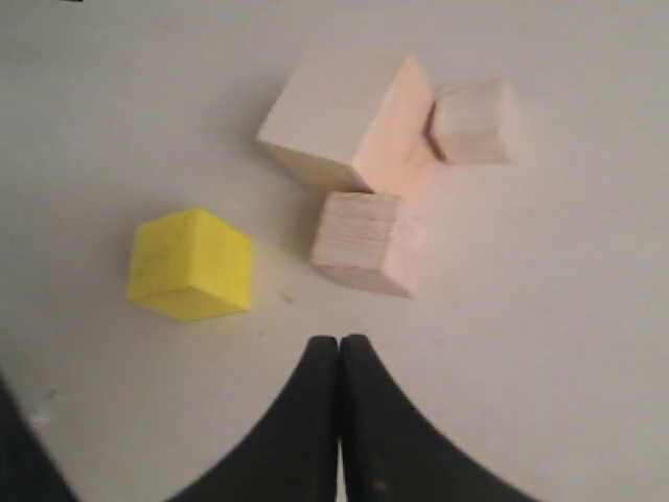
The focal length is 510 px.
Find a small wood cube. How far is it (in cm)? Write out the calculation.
Location: (368, 245)
Edge pixels: (317, 233), (420, 249)
Span in pixels = sqrt((420 - 317)^2 + (249 - 233)^2) = 104 px
Physical span: about 6.5 cm
Depth = focal length * physical span / span in pixels = 510 * 6.5 / 104 = 31.9 cm
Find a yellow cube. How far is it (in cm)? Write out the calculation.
Location: (191, 260)
Edge pixels: (130, 262), (249, 266)
Span in pixels = sqrt((249 - 130)^2 + (266 - 262)^2) = 119 px
Physical span: about 8.5 cm
Depth = focal length * physical span / span in pixels = 510 * 8.5 / 119 = 36.4 cm
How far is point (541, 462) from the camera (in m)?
0.254
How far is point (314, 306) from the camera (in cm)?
35.8
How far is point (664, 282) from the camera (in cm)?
26.2
